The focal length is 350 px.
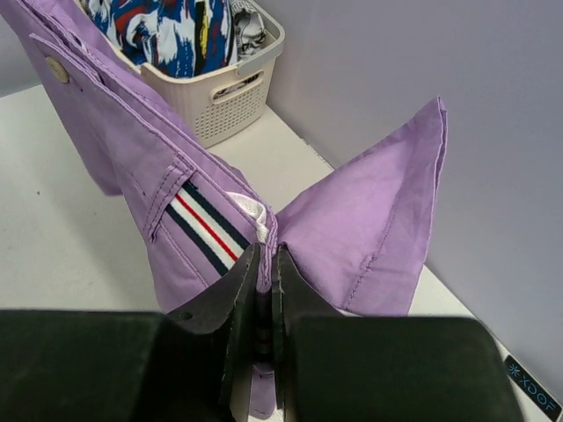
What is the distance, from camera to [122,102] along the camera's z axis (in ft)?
0.628

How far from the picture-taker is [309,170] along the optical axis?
0.728 m

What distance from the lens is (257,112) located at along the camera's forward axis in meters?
0.738

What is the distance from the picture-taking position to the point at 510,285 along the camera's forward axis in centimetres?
53.8

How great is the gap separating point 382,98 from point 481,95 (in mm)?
156

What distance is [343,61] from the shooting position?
1.886 feet

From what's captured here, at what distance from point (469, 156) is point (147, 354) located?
1.776ft

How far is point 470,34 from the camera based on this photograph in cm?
40.5

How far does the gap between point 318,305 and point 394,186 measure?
13.5cm

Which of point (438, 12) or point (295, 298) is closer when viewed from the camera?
point (295, 298)

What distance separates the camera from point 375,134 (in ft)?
1.976

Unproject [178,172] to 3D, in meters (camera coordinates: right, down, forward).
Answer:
(-0.053, -0.022, 0.177)

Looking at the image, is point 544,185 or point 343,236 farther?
point 544,185

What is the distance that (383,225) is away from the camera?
192 mm

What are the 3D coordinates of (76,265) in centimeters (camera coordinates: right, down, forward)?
(-33.0, 8.0, 54.8)

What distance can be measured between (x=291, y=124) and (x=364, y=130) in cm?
21.5

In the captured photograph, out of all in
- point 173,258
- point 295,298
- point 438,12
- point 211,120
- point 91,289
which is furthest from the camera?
point 211,120

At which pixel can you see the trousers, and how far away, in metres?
(378, 221), 0.192 metres
